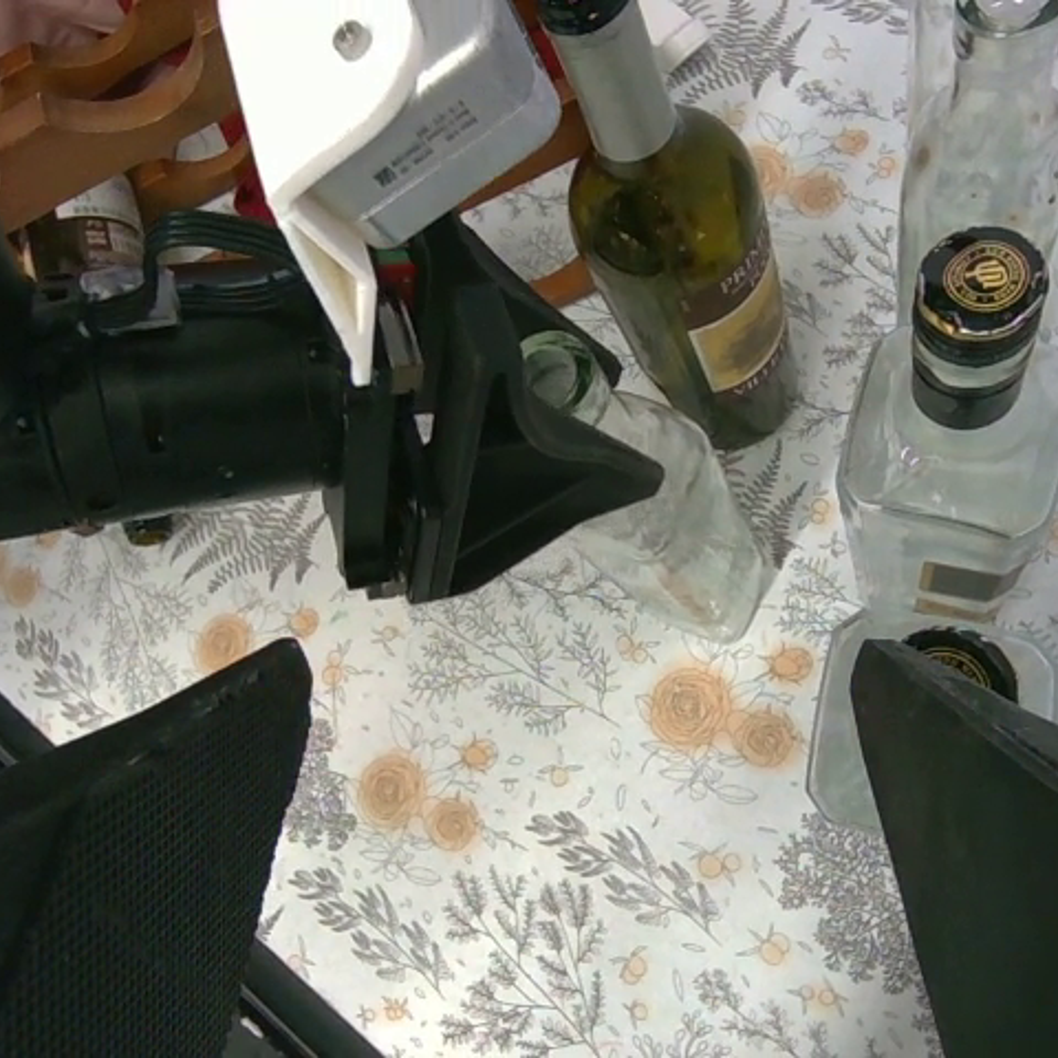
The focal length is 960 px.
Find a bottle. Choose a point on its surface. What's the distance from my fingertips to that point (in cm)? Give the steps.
Where the fingertips would meet: at (585, 657), depth ~ 14.9 cm
Bottle: at (668, 221), depth ~ 33.8 cm
Ahead = object depth - fingertip depth = 33.8 - 14.9 = 18.9 cm
Right of the fingertips ~ 2.8 cm
Down from the fingertips ~ -13.1 cm
Total distance = sqrt(ahead**2 + right**2 + down**2) = sqrt(18.9**2 + 2.8**2 + (-13.1)**2) = 23.2 cm
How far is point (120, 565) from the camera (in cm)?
62.2
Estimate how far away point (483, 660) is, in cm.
53.0
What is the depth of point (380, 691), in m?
0.543
